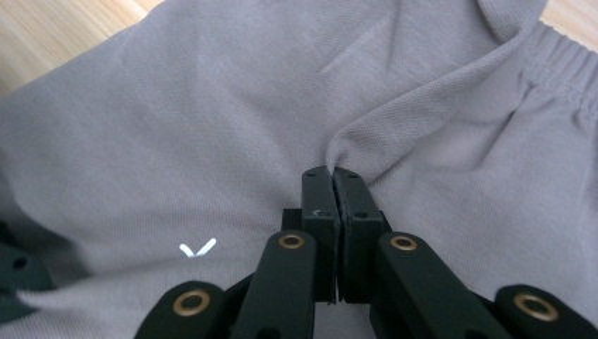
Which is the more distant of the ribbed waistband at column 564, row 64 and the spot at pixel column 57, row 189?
ribbed waistband at column 564, row 64

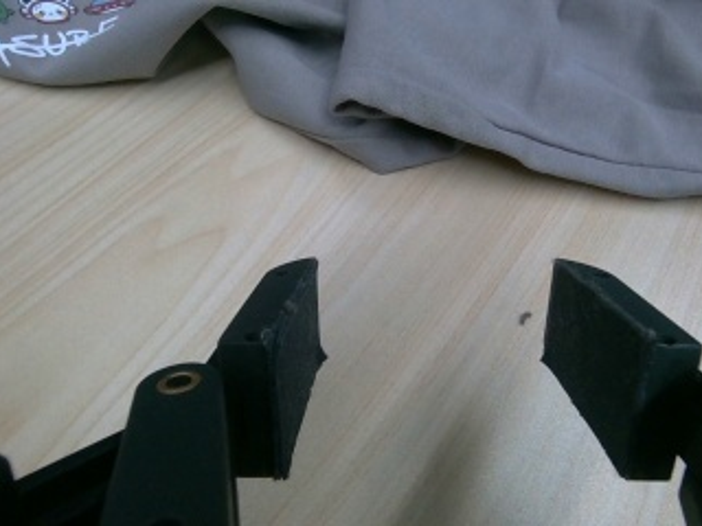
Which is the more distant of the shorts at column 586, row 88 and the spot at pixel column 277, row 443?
shorts at column 586, row 88

